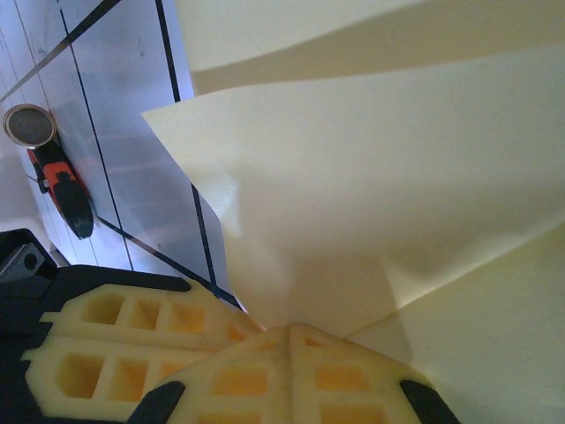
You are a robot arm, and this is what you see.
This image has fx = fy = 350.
Looking at the point at (166, 365) and the point at (326, 80), the camera sits closer to the point at (326, 80).
The distance between the lens and the point at (89, 374) is 88 millimeters.
The distance from the camera to the point at (234, 70) is 81 millimeters.
